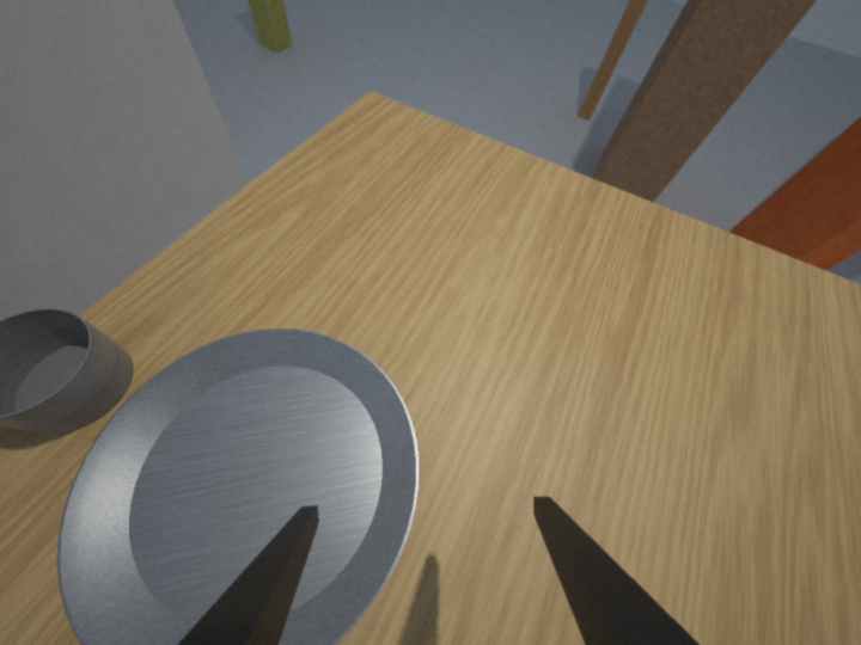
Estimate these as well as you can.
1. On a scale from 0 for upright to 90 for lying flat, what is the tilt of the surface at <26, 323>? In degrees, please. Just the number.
0
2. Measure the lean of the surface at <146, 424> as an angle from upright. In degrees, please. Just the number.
53
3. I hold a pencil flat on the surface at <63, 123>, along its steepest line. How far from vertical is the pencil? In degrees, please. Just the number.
0
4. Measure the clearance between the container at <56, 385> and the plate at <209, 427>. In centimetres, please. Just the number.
1.6
